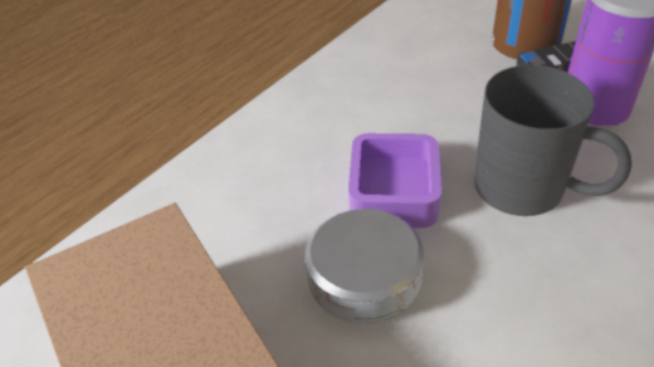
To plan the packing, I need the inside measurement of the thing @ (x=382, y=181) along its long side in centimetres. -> 6.7 cm.
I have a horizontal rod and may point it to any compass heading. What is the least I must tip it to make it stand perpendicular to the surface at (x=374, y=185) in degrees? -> 90 deg.
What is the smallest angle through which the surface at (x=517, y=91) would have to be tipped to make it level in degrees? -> 89 deg.
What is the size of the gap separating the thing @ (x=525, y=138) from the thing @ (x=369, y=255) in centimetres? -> 8.3 cm.
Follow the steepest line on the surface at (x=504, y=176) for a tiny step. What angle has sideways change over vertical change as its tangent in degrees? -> 2 deg.
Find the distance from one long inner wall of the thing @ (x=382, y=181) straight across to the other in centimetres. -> 5.8 cm.
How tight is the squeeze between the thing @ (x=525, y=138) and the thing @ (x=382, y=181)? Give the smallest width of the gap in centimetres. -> 3.1 cm.
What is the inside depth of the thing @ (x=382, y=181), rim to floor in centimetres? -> 2.1 cm.
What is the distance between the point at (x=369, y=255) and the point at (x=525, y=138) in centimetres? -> 14.1 cm.
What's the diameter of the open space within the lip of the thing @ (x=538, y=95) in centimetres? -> 7.9 cm.
